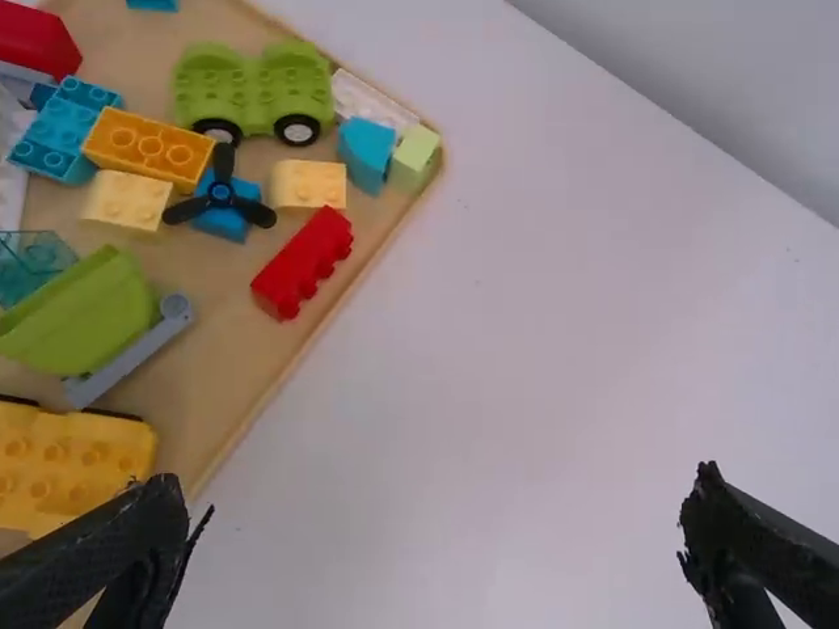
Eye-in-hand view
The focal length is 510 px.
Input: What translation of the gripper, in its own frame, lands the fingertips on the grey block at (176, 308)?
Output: Left by 129 millimetres, down by 36 millimetres, forward by 164 millimetres
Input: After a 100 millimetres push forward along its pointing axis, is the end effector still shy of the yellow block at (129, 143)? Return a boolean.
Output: True
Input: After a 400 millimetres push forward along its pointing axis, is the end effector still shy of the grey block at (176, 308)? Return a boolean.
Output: False
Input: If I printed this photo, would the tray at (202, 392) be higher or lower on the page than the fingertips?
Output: Higher
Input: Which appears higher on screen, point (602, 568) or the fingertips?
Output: The fingertips
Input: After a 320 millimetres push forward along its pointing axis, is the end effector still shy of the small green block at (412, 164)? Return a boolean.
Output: False
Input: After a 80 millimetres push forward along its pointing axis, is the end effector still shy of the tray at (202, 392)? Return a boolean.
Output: True
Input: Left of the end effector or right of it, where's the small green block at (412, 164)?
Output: left
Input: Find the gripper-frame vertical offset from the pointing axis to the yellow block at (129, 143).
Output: Up by 35 millimetres
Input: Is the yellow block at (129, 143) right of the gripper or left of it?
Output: left
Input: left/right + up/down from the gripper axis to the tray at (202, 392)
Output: Left by 125 millimetres, down by 85 millimetres
